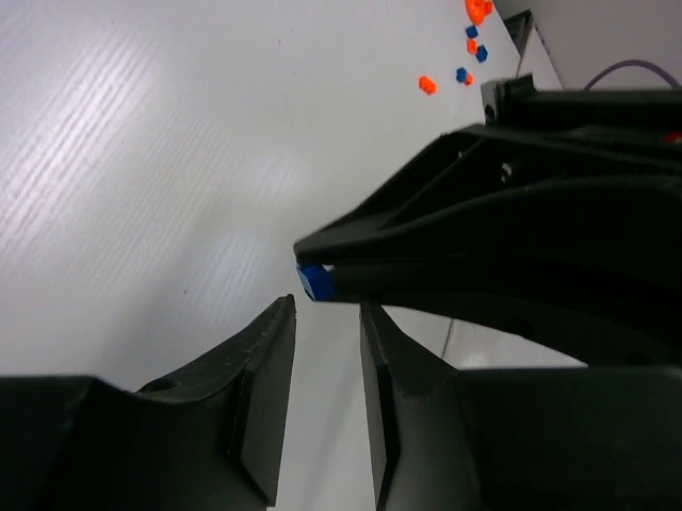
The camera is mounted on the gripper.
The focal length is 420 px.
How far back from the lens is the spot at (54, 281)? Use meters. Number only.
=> 0.232
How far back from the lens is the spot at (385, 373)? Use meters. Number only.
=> 0.081
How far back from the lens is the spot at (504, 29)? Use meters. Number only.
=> 0.635
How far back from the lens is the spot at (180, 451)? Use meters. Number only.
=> 0.053
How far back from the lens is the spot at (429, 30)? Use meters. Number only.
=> 0.495
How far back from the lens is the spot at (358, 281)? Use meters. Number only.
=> 0.148
